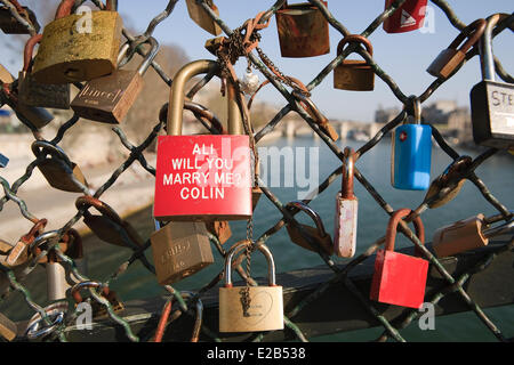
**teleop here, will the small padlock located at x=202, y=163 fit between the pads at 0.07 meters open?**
Yes.

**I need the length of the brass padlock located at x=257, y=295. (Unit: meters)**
0.057 meters.

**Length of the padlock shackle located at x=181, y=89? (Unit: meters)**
0.048 meters.

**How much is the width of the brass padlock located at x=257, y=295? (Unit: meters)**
0.040 meters.

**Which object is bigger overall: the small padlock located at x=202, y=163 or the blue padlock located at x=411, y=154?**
The small padlock.

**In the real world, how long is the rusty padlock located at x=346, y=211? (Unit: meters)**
0.066 meters.

